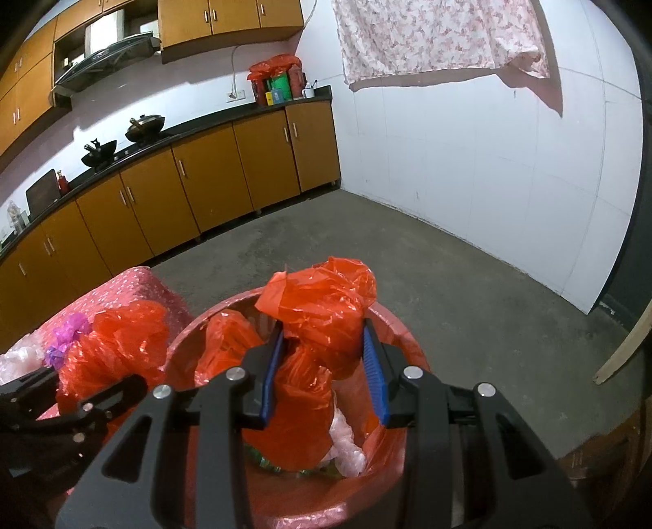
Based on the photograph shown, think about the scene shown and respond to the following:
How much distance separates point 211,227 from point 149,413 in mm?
1719

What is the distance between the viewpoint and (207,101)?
1.542m

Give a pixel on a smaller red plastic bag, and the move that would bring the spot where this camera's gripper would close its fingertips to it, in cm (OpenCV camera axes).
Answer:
(322,309), offset (-0.2, -1.8, -2.6)

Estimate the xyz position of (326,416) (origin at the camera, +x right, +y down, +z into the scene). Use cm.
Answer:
(0.1, 6.2, 8.9)

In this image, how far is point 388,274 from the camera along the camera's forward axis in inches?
41.48

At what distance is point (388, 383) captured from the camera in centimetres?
7.1

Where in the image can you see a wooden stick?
(624, 346)

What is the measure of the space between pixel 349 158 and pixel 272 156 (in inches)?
21.97

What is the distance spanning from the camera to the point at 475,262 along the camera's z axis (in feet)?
3.322

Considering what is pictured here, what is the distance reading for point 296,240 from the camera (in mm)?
1414

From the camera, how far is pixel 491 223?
0.964 metres

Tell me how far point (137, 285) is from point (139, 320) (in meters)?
0.330

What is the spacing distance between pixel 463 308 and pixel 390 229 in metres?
0.663

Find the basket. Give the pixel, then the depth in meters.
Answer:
(391, 326), 0.237 meters

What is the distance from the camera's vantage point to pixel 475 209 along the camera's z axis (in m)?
1.019

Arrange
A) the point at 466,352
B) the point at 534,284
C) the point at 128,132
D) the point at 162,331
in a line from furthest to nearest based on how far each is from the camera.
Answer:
1. the point at 128,132
2. the point at 534,284
3. the point at 466,352
4. the point at 162,331

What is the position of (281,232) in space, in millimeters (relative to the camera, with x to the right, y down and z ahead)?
(-261, -204, 1509)

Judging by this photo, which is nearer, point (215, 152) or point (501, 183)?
point (501, 183)

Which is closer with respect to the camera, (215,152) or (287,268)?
(287,268)

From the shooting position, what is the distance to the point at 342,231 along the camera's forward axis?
1.415 meters
